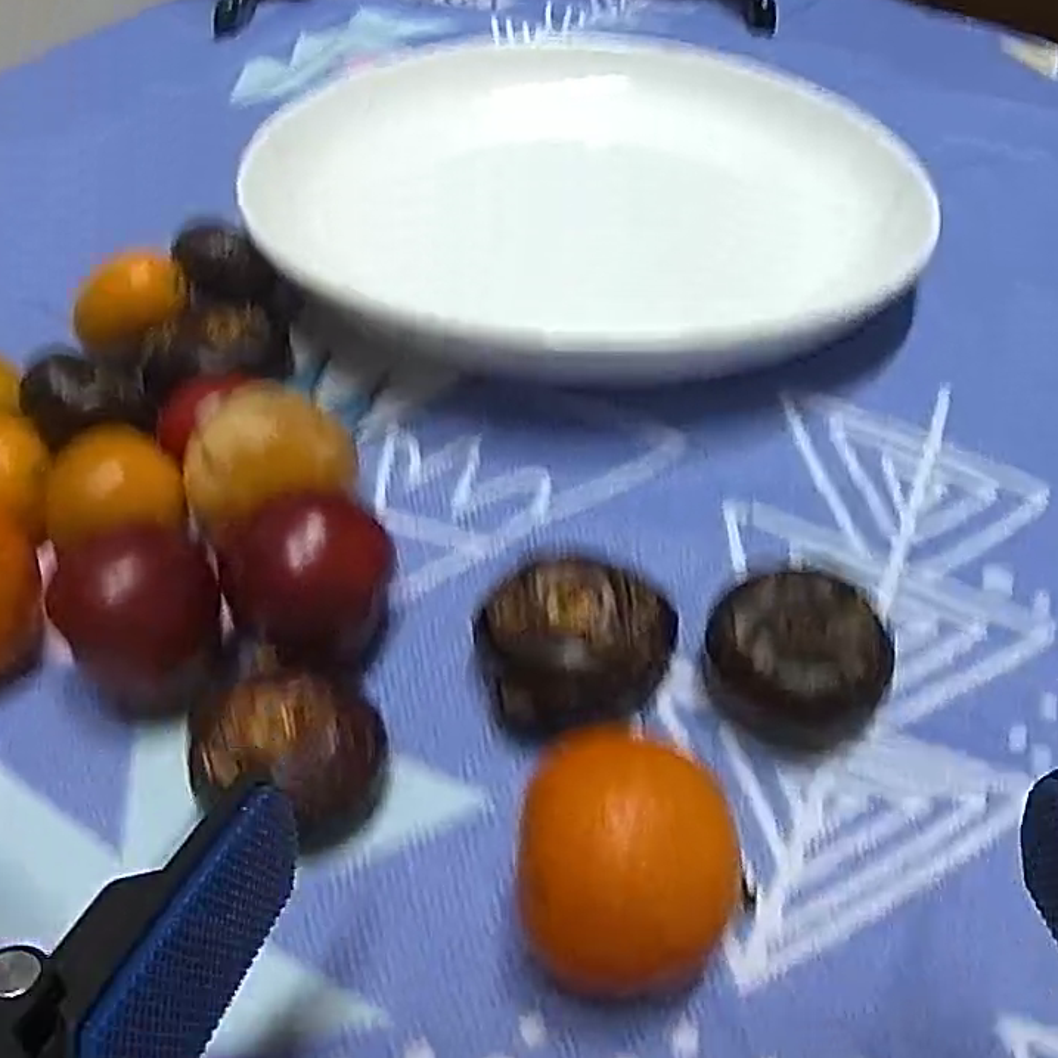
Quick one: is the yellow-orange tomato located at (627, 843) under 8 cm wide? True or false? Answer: true
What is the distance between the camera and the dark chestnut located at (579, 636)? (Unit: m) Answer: Somewhere near 0.182 m.
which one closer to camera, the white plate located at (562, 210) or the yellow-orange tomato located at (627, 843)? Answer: The yellow-orange tomato is closest.
